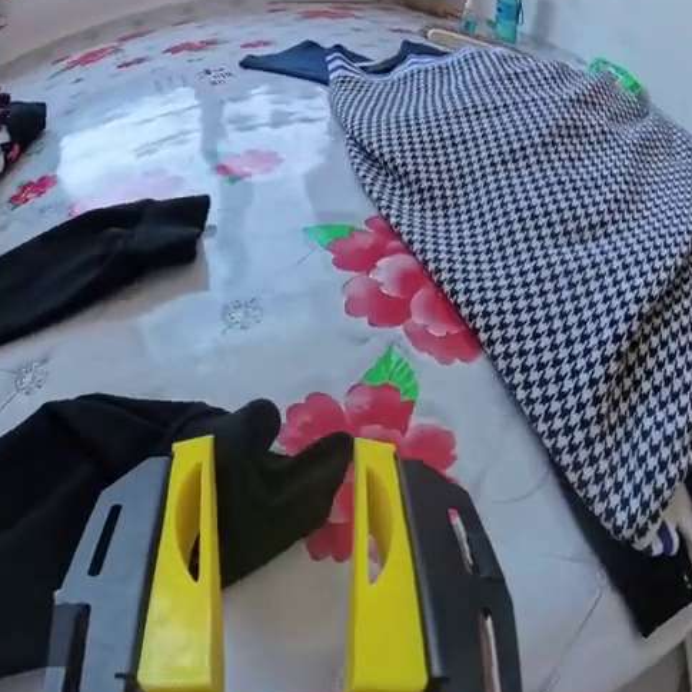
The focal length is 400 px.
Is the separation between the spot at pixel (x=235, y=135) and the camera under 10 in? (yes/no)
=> No
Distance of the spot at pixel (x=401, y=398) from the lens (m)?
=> Approximately 0.276 m
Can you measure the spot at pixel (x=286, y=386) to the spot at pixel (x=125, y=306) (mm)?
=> Approximately 159 mm
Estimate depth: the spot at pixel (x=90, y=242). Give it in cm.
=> Approximately 33.3 cm
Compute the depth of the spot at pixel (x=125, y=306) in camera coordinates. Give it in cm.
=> Approximately 30.5 cm
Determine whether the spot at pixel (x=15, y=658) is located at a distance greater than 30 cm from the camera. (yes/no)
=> No
